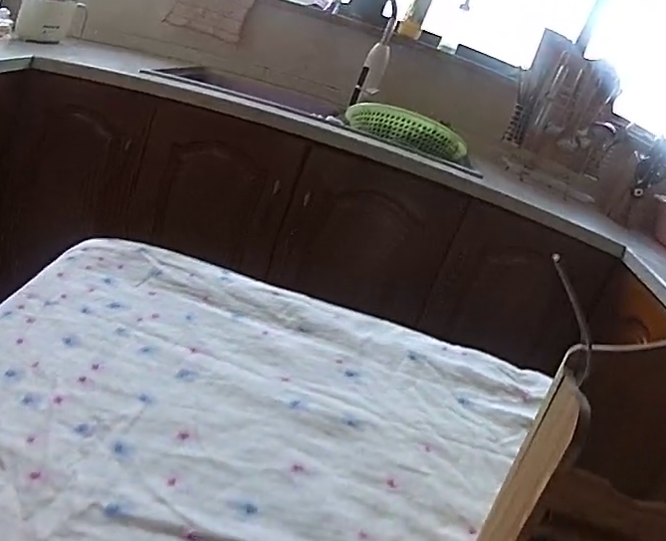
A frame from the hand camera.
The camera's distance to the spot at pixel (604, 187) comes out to 5.2 feet.
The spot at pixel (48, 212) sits 4.4 feet from the camera.
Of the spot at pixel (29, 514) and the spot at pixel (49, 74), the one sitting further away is the spot at pixel (49, 74).
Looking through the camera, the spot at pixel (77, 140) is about 4.3 feet away.
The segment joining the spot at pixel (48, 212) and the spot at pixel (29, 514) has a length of 4.1 feet.
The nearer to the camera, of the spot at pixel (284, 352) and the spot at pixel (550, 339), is the spot at pixel (284, 352).
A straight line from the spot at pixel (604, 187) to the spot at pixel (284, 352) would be 4.6 feet long.
